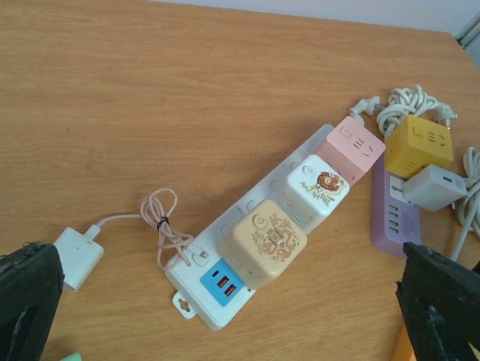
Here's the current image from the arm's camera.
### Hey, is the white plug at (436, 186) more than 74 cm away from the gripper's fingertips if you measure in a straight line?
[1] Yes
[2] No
2

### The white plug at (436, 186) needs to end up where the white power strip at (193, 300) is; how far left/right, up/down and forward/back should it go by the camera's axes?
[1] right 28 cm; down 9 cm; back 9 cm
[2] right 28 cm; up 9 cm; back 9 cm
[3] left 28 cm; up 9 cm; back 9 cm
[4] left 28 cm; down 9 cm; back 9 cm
4

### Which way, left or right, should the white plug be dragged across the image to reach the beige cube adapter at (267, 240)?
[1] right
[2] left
2

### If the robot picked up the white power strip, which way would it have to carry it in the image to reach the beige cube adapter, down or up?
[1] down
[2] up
2

